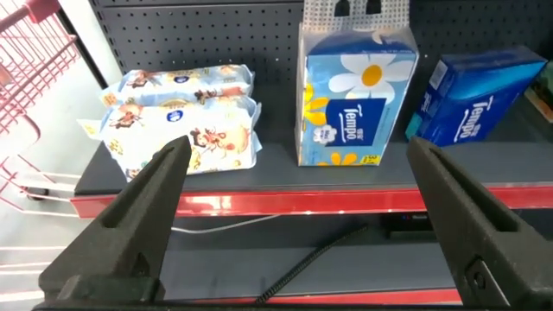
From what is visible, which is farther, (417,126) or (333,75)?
(417,126)

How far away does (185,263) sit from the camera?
76.2 centimetres

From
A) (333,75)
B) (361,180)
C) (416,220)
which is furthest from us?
(416,220)

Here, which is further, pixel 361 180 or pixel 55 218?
pixel 55 218

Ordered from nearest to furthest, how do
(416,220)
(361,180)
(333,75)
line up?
1. (333,75)
2. (361,180)
3. (416,220)

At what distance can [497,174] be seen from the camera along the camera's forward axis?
0.48 m

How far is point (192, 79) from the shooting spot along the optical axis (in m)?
0.47

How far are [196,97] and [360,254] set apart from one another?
0.59 metres

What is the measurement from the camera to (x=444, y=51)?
1.931ft

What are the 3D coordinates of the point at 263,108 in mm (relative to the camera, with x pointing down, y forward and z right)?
(-95, 581, -27)

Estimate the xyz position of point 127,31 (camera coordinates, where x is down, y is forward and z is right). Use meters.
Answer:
(-0.240, 0.552, -0.289)

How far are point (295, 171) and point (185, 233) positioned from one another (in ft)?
1.62

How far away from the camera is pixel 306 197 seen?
44.4 centimetres

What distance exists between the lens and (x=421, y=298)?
0.70 meters

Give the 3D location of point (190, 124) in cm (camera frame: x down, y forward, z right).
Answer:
(-4.2, 39.7, -11.9)

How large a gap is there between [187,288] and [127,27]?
24.09 inches

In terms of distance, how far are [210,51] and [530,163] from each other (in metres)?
0.62

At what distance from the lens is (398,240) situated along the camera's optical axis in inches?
31.35

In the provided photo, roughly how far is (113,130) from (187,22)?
0.27 meters

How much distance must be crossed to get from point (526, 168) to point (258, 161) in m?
0.46

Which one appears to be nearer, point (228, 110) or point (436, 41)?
point (228, 110)

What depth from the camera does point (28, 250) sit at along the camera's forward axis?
879mm

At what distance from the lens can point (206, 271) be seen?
0.75 metres
